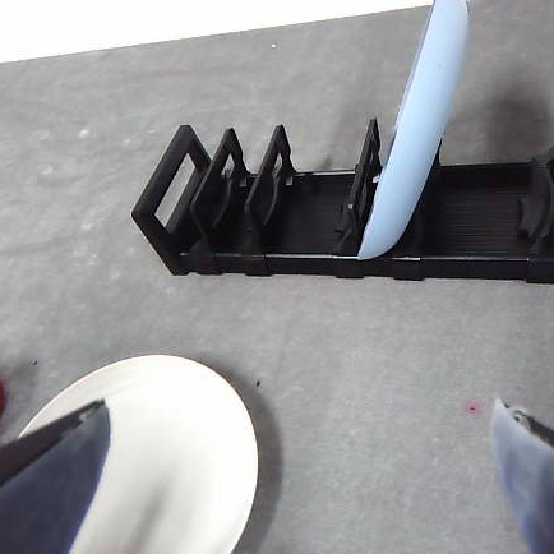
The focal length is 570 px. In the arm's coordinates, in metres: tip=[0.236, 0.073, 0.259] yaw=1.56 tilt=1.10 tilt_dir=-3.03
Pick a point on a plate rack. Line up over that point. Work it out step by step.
Plate rack: pixel (315, 231)
Spot straight below the gripper: below the image
Gap right in the image ~ -0.048 m
Gap up in the image ~ 0.312 m
Image right, in the arm's axes = (cos(yaw), sin(yaw)) = (cos(1.56), sin(1.56)) = (0.011, 1.000)
Image up, in the arm's axes = (-sin(yaw), cos(yaw)) = (-1.000, 0.011)
Move = gap right * image right + gap up * image up = -0.048 * (0.011, 1.000) + 0.312 * (-1.000, 0.011) = (-0.313, -0.045) m
Goal = tip + move = (0.236, 0.073) + (-0.313, -0.045) = (-0.077, 0.028) m
Distance to move = sqrt((-0.313)**2 + (-0.045)**2) = 0.316 m
Already lined up (within 0.02 m)? 0.316 >= 0.02, so no
